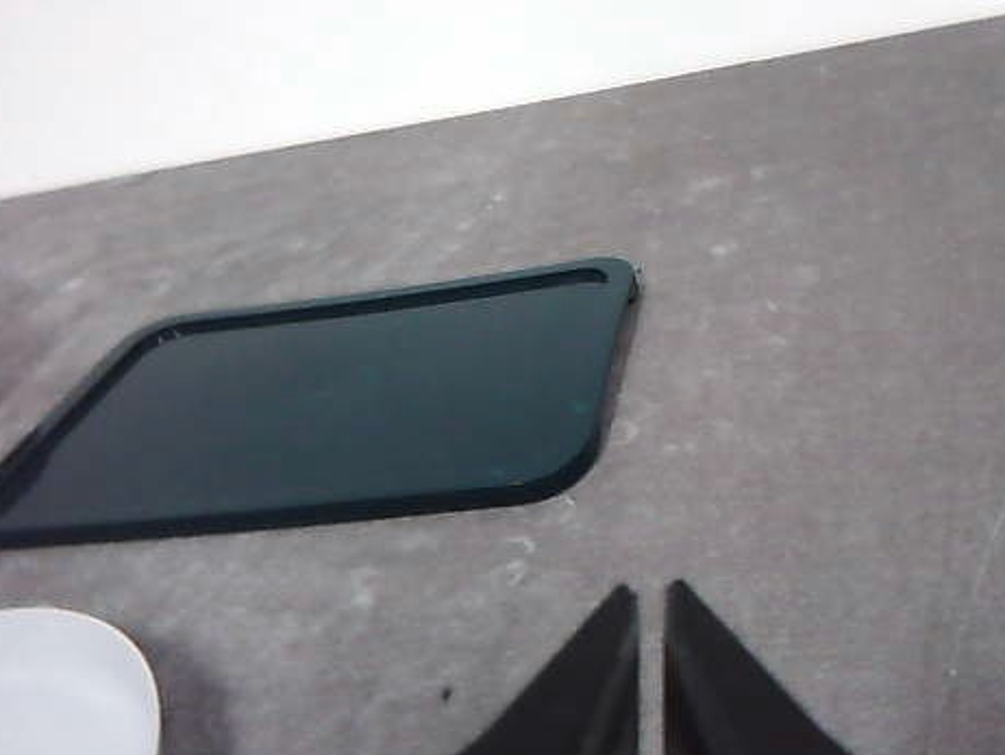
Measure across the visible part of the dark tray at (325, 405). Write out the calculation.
Physical span ≈ 27.1 cm
Edge pixels: (0, 460), (621, 372)
Apparent span = √((621 - 0)² + (460 - 372)²) = 627 px
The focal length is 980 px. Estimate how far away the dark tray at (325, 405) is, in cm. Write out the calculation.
Depth = focal length × physical span / apparent span = 980 × 27.1 / 627 = 42.4 cm
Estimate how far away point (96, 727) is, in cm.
28.2
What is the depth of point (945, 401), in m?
0.333
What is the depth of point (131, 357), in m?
0.488
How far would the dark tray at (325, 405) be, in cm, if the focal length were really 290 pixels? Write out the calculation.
Depth = focal length × physical span / apparent span = 290 × 27.1 / 627 = 12.5 cm
